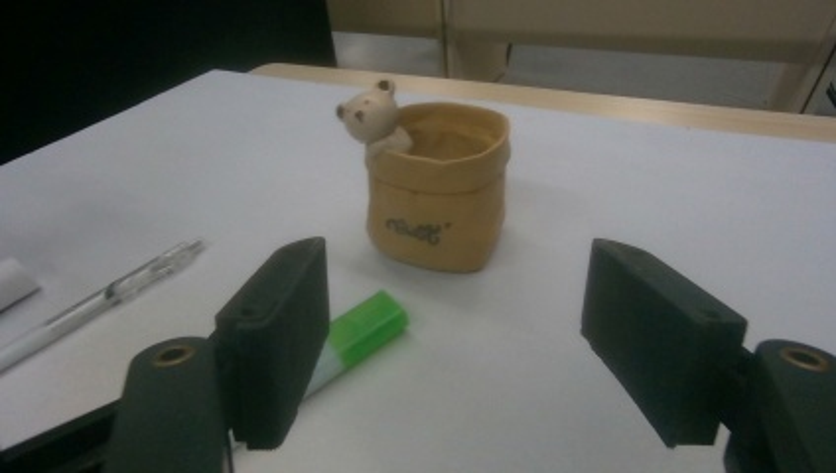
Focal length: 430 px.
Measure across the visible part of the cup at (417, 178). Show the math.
Actual size ≈ 9.5 cm
Endpoints: (399, 260), (434, 102)
Apparent size = √((434 - 399)² + (260 - 102)²) = 162 px
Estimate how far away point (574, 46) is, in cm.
151.2
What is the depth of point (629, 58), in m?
2.21
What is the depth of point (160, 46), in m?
0.99
